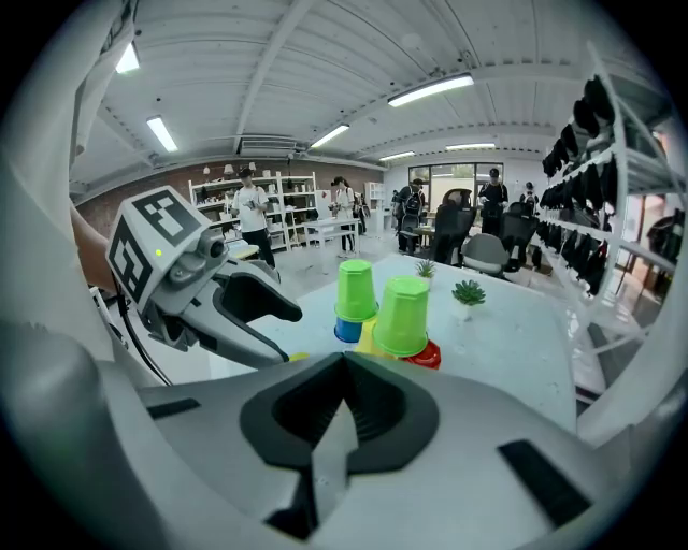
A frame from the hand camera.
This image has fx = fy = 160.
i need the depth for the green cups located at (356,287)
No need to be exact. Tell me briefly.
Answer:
Around 0.2 m.
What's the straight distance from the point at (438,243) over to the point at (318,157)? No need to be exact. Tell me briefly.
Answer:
4.3 m
